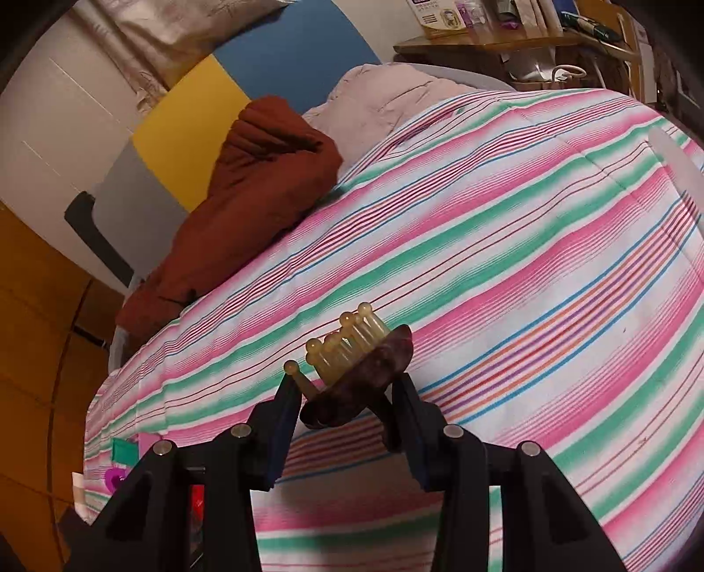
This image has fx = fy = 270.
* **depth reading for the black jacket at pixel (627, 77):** black jacket not found
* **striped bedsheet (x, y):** (505, 247)
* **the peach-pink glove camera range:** not in this picture
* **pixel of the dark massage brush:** (365, 370)
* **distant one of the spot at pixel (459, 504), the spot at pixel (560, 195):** the spot at pixel (560, 195)
